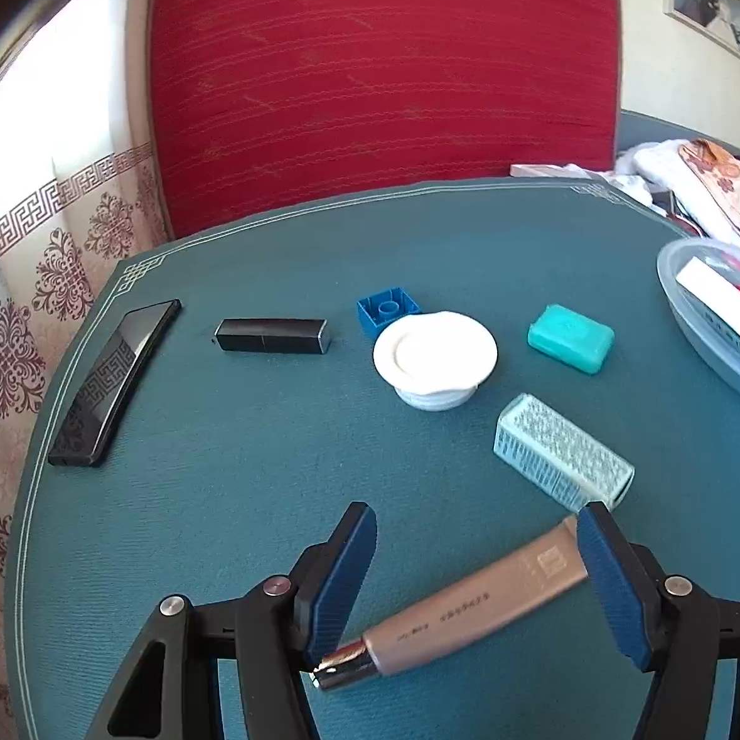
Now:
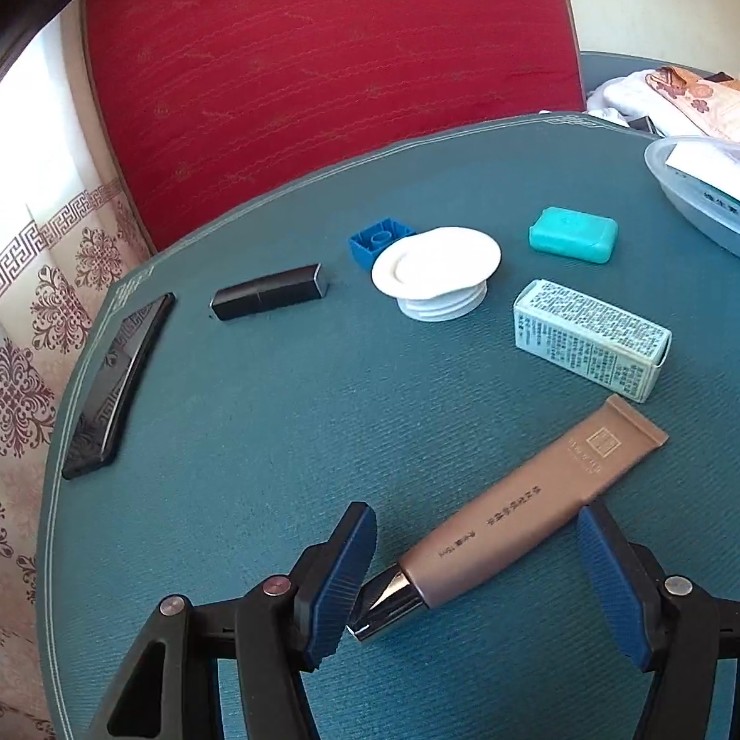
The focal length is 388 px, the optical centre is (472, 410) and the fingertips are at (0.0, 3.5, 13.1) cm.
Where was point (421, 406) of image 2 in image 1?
[400, 495]
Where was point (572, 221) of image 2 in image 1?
[571, 326]
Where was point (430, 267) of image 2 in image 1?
[429, 360]
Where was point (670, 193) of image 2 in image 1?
[673, 307]
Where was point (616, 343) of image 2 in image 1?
[582, 476]
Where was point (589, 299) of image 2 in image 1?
[567, 425]
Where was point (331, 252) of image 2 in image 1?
[339, 302]
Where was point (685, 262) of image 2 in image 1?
[673, 381]
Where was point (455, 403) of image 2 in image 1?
[431, 499]
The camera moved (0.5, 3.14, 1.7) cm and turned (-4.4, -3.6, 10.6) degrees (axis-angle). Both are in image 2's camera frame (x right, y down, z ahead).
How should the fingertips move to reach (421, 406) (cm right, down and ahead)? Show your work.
Same point in image 1: (400, 495)
Lens distortion: small
Corrected for the turn = (400, 495) rotated by (4.4, 3.6, -10.6) degrees = (439, 473)
Parallax in y = 473 - 406 = 67 px
Pixels from centre = 473 - 410 = 63 px
Depth = (focal length * move down - pixels from centre * move ahead) / parallax = (388 * 3.14 - 63 * 1.7) / 67 = (1218.32 - 107.1) / 67 = 1111.22 / 67 = 16.6 cm
Right of the camera = (x - centre x) * depth / focal length = (421 - 472) * 16.6 / 388 = -2.2 cm
Down from the camera = (y - centre y) * depth / focal length = (406 - 410) * 16.6 / 388 = -0.2 cm
Offset = (right, down, depth) - fingertips = (-2.2, -0.2, 16.6) - (0.0, 3.5, 13.1) = (-2.2, -3.7, 3.5) cm
Would closing now pinch that exact spot? no
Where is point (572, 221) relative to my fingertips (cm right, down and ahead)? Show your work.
Same point in image 1: (571, 326)
Lens distortion: too large to triangulate
Depth by eye ≈ 21.0 cm
Right of the camera ≈ 6.1 cm
Down from the camera ≈ -11.5 cm
Offset = (right, down, depth) - fingertips = (6.1, -11.5, 21.0) - (0.0, 3.5, 13.1) = (6.1, -15.0, 7.9) cm
Would closing now pinch that exact spot? no
